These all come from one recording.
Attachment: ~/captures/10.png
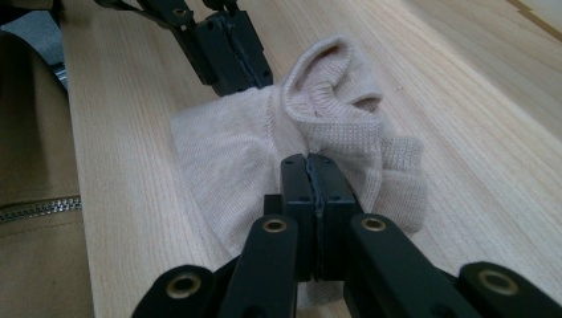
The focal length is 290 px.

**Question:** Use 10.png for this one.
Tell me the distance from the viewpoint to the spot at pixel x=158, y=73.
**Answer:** 167 mm.

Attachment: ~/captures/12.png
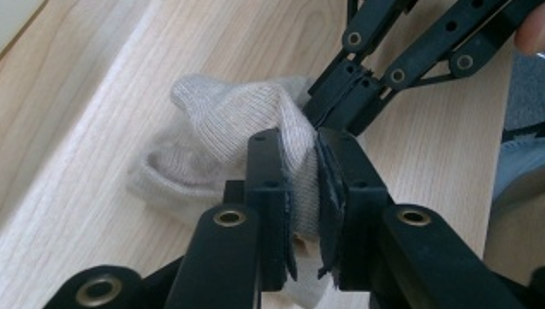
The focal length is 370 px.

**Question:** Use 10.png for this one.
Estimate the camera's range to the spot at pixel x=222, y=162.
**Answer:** 106 mm.

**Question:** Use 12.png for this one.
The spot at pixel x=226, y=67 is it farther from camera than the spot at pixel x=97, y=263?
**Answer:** Yep.

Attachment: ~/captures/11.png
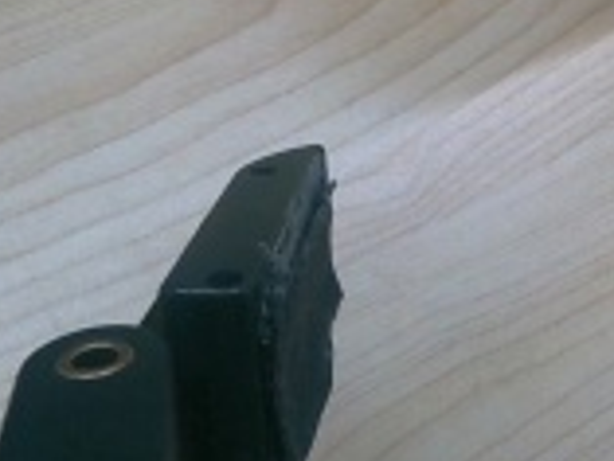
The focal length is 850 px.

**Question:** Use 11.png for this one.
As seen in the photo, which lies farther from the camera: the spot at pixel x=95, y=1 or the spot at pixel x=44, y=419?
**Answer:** The spot at pixel x=95, y=1.

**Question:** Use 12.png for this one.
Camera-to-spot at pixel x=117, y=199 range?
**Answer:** 155 mm.

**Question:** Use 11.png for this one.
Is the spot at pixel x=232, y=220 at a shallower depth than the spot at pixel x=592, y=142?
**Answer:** Yep.

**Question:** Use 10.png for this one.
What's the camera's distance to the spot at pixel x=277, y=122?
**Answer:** 103 mm.

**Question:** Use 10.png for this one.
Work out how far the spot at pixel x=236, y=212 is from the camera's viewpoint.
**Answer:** 99 mm.

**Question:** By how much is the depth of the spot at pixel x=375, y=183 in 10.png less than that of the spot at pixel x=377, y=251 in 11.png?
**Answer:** 102 mm.

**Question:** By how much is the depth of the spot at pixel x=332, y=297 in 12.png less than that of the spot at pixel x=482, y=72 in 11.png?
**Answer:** 57 mm.

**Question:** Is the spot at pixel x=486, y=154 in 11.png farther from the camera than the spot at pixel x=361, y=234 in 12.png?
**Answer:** Yep.

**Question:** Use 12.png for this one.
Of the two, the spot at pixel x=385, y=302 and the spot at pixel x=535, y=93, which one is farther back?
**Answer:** The spot at pixel x=535, y=93.

